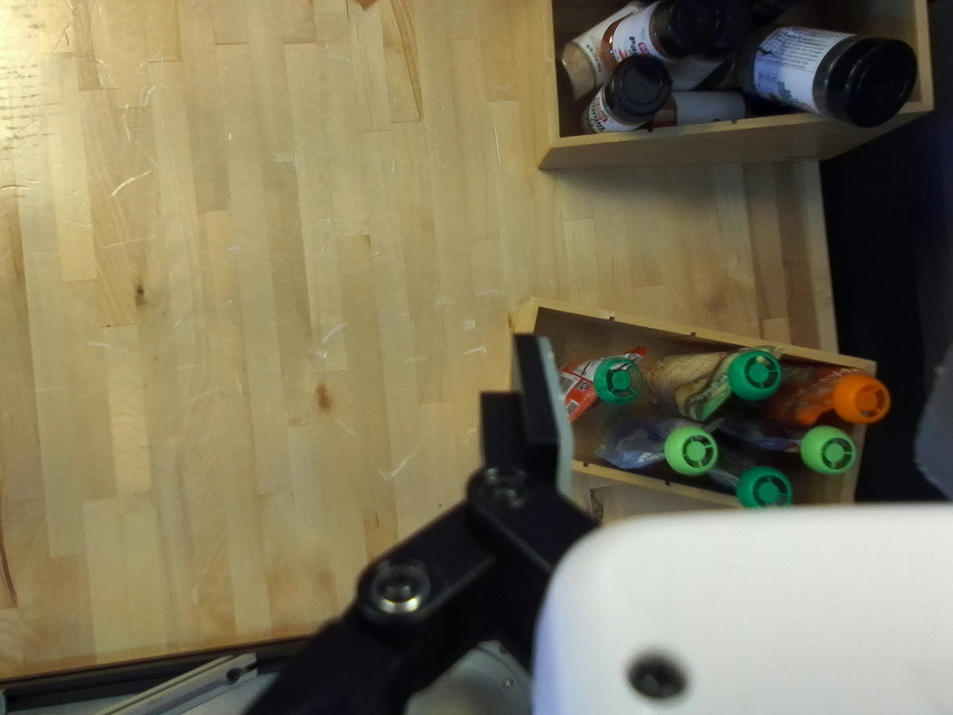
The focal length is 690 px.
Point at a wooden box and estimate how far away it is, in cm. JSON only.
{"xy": [591, 333], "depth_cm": 60.4}
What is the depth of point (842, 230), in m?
0.76
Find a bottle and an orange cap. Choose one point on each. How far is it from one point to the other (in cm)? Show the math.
Bottle: pixel (839, 75), depth ≈ 45.4 cm
Orange cap: pixel (861, 396), depth ≈ 45.0 cm
Offset across the image ≈ 21.0 cm
Depth offset = 45.4 - 45.0 = 0.4 cm
Straight-line distance = sqrt(offset across the image^2 + depth offset^2) = sqrt(21.0^2 + 0.4^2) = 21.0 cm
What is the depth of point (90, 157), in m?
0.58
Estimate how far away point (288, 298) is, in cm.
58.9
